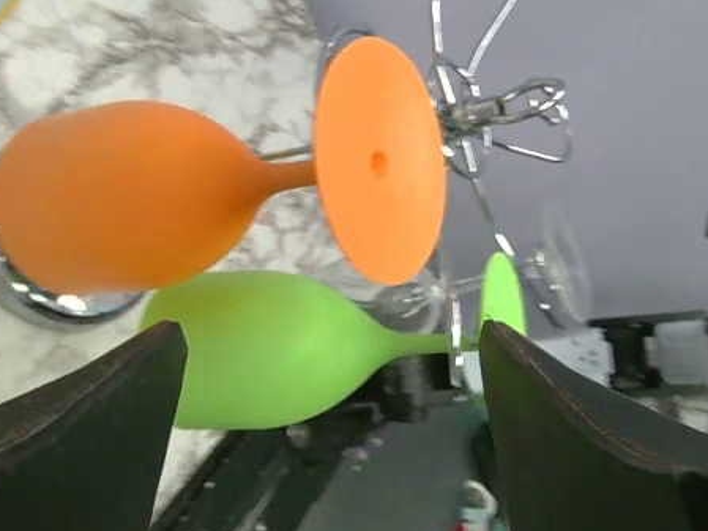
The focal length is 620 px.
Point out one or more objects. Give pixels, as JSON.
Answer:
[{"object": "green glass", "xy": [273, 367]}, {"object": "orange glass", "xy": [120, 216]}]

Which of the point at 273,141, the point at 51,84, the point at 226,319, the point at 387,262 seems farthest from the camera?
the point at 273,141

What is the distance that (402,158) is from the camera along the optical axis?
20.3 centimetres

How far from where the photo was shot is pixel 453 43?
744 millimetres

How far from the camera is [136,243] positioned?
23.1 centimetres

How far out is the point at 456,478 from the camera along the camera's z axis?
90.8cm

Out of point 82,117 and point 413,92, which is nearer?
point 413,92

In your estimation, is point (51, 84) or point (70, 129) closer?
point (70, 129)

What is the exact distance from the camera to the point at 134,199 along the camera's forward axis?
22.3 cm

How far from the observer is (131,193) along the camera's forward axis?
0.223 m

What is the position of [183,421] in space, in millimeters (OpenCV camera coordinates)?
(-82, 75, 299)

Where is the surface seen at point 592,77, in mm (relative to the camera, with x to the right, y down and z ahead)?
(270, -213, 691)

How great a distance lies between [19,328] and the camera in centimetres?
42.5

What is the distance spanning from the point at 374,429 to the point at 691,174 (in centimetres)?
46.9

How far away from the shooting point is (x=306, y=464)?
64.2cm

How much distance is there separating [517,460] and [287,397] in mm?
172

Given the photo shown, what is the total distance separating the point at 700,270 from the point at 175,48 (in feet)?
2.159

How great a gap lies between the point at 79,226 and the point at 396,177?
12.3 centimetres
